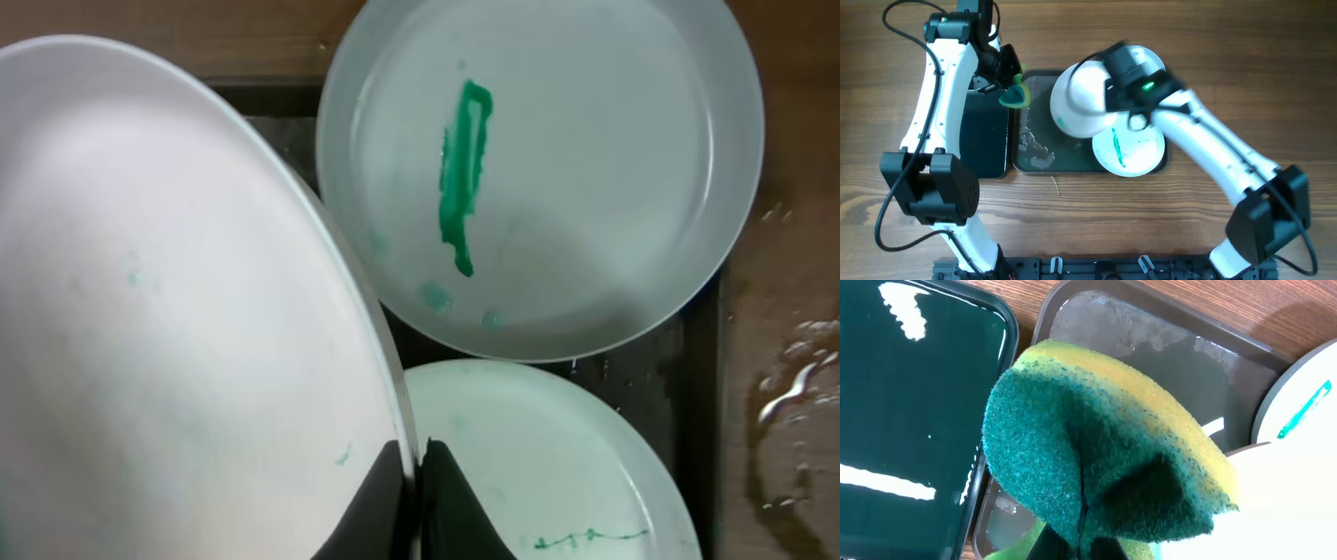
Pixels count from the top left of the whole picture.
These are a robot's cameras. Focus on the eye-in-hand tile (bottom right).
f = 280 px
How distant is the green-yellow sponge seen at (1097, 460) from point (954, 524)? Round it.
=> About 0.25 m.
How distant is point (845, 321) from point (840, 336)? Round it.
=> About 0.01 m.
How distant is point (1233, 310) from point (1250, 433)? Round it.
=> About 0.13 m.
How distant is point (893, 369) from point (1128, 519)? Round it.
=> About 0.23 m.
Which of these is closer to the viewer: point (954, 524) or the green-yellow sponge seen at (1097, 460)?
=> The green-yellow sponge seen at (1097, 460).
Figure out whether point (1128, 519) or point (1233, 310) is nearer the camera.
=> Point (1128, 519).
